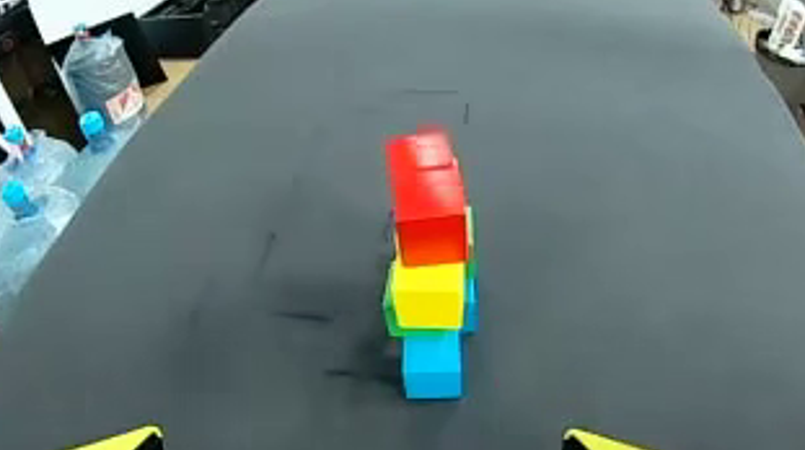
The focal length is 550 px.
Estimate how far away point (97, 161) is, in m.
1.271
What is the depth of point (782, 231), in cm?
32.6
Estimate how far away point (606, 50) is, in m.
0.536
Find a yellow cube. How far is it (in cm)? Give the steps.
Pixel: (428, 293)
Edges: (392, 296), (464, 296)
Apparent size = 464 - 392 = 72 px
True size: about 3.3 cm
Distance from the camera = focal length * true size / apparent size = 550 * 3.3 / 72 = 25.2 cm
